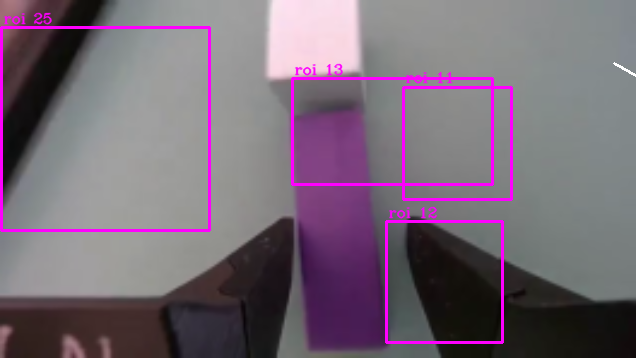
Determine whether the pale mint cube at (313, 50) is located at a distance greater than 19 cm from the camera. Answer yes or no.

no

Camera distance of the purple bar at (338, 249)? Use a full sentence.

From the lens, the purple bar at (338, 249) is about 9.8 cm away.

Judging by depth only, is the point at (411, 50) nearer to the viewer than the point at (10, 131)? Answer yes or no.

yes

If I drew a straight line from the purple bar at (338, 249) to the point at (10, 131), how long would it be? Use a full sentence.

The 3D distance between the purple bar at (338, 249) and the point at (10, 131) comes to 15.0 cm.

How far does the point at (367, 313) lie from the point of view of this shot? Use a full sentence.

The point at (367, 313) appears at a camera distance of 9.3 cm.

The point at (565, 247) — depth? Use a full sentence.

From where the picture was taken, the point at (565, 247) is about 9.6 cm away.

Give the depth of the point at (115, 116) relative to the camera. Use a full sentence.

The point at (115, 116) appears at a camera distance of 13.3 cm.

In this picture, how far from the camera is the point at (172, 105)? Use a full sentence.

From where the picture was taken, the point at (172, 105) is about 12.9 cm away.

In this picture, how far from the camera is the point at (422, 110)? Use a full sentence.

The point at (422, 110) appears at a camera distance of 11.1 cm.

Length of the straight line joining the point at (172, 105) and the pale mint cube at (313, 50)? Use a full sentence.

The 3D distance between the point at (172, 105) and the pale mint cube at (313, 50) comes to 6.9 cm.

